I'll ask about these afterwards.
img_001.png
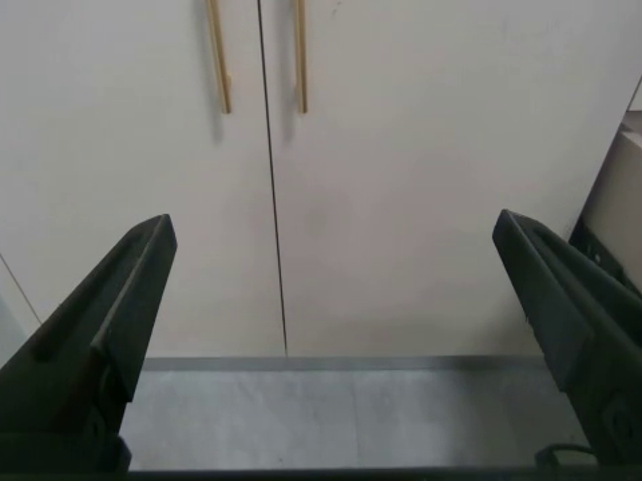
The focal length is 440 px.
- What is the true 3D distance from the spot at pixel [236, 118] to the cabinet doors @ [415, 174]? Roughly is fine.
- around 23 cm
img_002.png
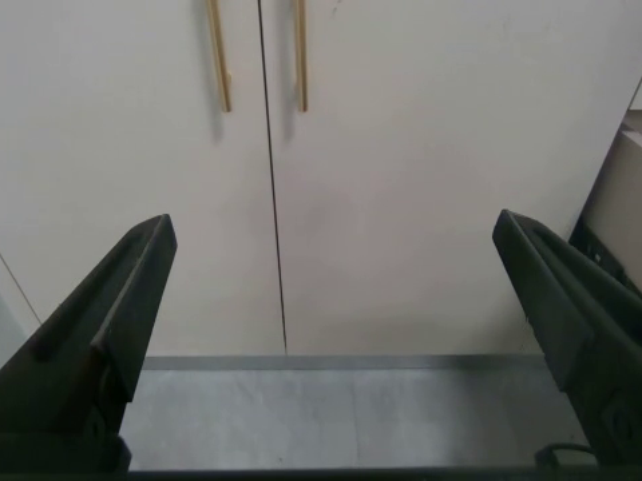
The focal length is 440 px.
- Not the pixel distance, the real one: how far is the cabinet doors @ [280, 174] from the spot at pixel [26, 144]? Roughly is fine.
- around 31 cm
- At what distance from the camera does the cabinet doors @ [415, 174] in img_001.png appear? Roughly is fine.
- around 55 cm
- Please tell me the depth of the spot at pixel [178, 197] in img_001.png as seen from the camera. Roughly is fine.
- around 56 cm
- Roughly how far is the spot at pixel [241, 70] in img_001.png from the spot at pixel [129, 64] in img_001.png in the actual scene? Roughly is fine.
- around 12 cm
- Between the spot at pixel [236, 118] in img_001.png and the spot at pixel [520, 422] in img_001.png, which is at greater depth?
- the spot at pixel [520, 422] in img_001.png
